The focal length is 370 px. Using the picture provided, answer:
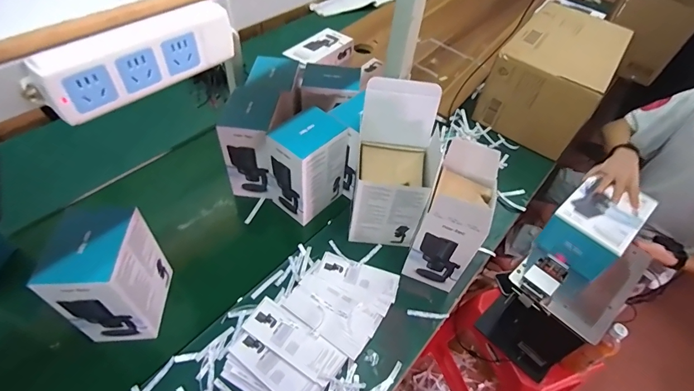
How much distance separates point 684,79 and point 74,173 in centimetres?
225.3

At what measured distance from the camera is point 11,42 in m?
0.275

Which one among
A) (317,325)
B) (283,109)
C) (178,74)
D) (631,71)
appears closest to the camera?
(178,74)

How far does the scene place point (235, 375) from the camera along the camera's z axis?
692 mm

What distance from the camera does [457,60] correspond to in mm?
1511

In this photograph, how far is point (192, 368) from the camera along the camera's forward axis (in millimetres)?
693

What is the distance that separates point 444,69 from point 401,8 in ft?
2.939

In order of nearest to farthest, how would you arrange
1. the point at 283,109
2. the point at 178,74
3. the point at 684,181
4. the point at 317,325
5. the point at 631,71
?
the point at 178,74, the point at 317,325, the point at 283,109, the point at 684,181, the point at 631,71

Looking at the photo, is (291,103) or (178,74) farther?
(291,103)

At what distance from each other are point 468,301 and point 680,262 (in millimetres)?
574

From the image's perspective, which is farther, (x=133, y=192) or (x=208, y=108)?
(x=208, y=108)

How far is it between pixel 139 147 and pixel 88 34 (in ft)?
3.335

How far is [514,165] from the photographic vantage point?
1143 millimetres

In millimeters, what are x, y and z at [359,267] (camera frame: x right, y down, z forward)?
(29, 167, 864)

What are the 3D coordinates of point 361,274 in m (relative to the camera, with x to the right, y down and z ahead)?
(0.032, 0.180, 0.849)

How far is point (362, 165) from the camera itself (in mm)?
804

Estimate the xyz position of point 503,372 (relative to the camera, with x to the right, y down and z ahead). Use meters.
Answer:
(0.437, 0.495, 1.043)

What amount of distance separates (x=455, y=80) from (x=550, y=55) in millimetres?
353

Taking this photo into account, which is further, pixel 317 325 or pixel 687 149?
pixel 687 149

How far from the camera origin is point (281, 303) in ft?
2.518

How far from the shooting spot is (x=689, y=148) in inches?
41.05

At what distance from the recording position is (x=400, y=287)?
84.5 cm

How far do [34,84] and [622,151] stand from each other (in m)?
1.224
